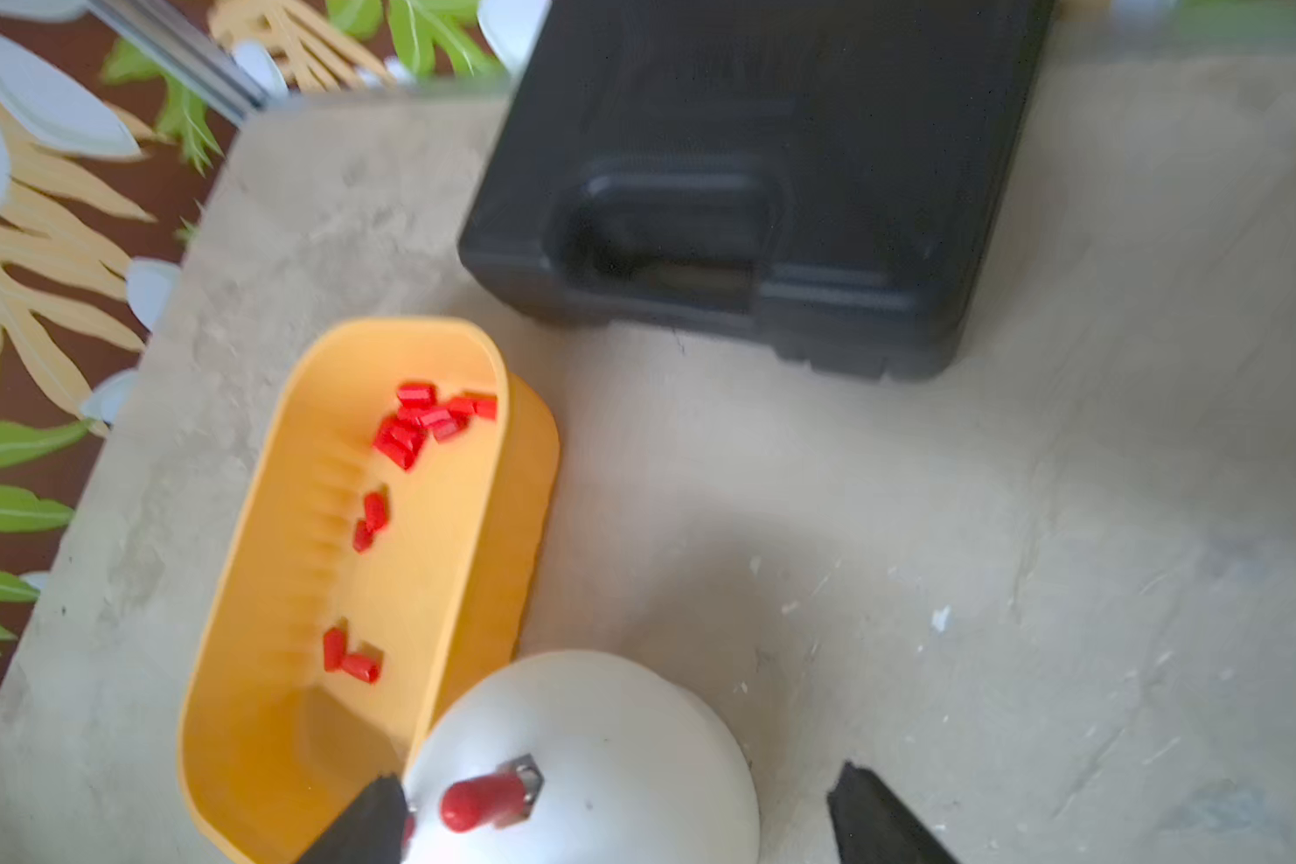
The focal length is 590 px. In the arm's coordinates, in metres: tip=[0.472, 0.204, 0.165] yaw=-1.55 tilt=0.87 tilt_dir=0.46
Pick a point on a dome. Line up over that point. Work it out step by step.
Dome: at (601, 859)
Where the gripper would land: (801, 732)
Gap right in the image ≈ -0.032 m
Gap up in the image ≈ -0.021 m
Image right, in the arm's axes = (cos(yaw), sin(yaw)) = (cos(-1.55), sin(-1.55)) = (0.021, -1.000)
Image up, in the arm's axes = (-sin(yaw), cos(yaw)) = (1.000, 0.021)
Move = gap right × image right + gap up × image up = -0.032 × (0.021, -1.000) + (-0.021) × (1.000, 0.021) = (-0.022, 0.032) m
Goal = tip + move = (0.472, 0.204) + (-0.022, 0.032) = (0.450, 0.236) m
Length of the move = √((-0.022)² + 0.032²) = 0.039 m
Lined up before the move (within 0.02 m)? 0.039 ≥ 0.02, so no
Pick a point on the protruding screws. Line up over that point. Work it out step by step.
Protruding screws: at (526, 776)
Where the gripper would land: (801, 732)
Gap right in the image ≈ -0.052 m
Gap up in the image ≈ -0.005 m
Image right, in the arm's axes = (cos(yaw), sin(yaw)) = (cos(-1.55), sin(-1.55)) = (0.021, -1.000)
Image up, in the arm's axes = (-sin(yaw), cos(yaw)) = (1.000, 0.021)
Move = gap right × image right + gap up × image up = -0.052 × (0.021, -1.000) + (-0.005) × (1.000, 0.021) = (-0.006, 0.052) m
Goal = tip + move = (0.472, 0.204) + (-0.006, 0.052) = (0.466, 0.256) m
Length of the move = √((-0.006)² + 0.052²) = 0.052 m
Lined up before the move (within 0.02 m)? 0.052 ≥ 0.02, so no
